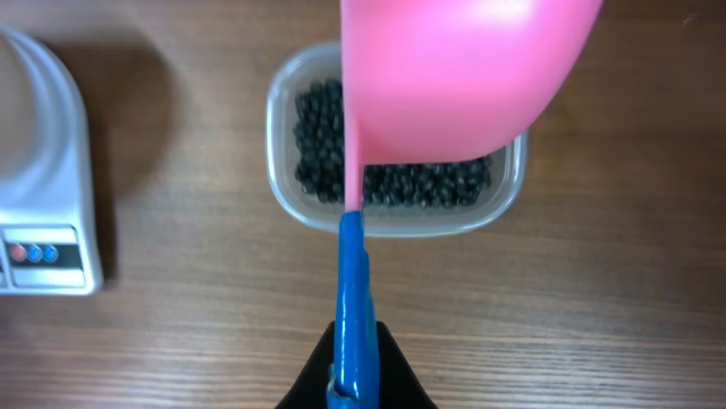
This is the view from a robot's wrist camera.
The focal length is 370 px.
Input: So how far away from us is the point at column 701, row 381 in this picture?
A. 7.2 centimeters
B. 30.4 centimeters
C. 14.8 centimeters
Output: B
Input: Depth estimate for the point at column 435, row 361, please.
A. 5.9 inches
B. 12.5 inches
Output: B
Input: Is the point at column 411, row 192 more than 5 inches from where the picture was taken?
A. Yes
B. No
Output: A
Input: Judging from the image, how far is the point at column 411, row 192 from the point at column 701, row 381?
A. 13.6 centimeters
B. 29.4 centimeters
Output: B
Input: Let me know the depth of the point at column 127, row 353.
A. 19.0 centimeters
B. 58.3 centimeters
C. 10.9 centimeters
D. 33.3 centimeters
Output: D
